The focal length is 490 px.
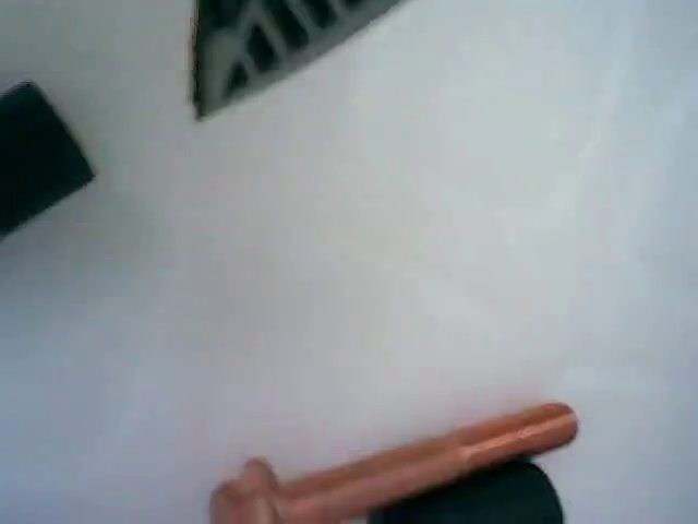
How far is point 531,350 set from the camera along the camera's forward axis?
0.181 m

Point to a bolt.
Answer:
[405, 464]
